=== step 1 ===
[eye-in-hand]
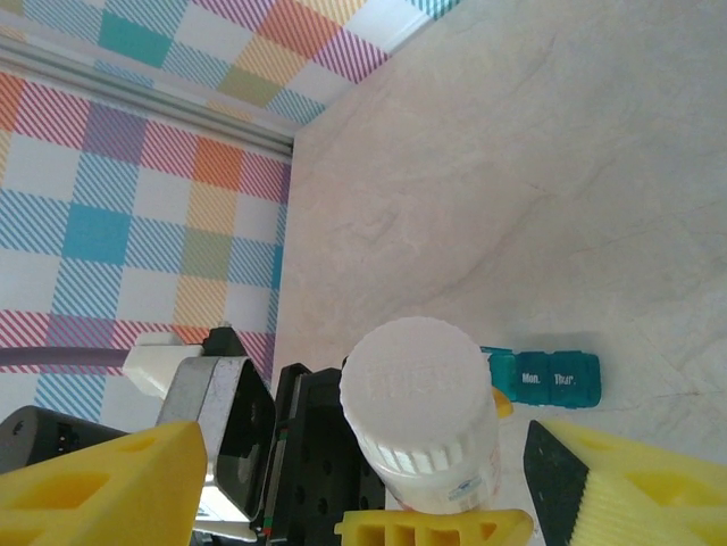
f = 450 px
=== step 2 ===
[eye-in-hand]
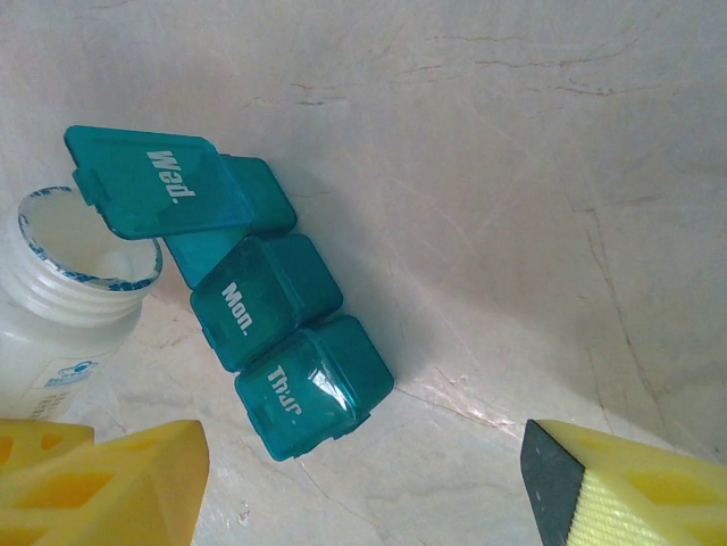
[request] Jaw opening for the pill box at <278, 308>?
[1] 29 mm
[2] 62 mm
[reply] 1
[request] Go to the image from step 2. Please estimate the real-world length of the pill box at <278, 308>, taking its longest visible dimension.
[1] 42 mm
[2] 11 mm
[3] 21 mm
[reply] 1
